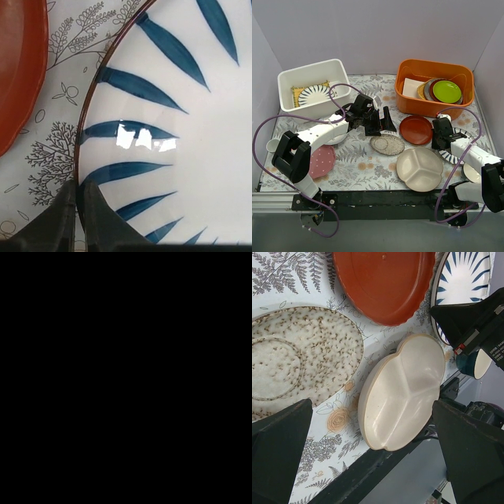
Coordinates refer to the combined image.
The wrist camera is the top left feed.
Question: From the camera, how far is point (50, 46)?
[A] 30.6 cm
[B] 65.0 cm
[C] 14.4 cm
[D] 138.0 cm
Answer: C

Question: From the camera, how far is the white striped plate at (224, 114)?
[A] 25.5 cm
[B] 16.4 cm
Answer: B

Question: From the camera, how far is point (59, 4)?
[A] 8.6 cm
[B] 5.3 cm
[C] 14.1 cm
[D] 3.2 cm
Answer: C

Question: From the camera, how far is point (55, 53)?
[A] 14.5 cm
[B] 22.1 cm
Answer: A

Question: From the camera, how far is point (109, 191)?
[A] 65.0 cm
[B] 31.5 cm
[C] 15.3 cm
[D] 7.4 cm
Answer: C

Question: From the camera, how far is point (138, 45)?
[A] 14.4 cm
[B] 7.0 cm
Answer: A

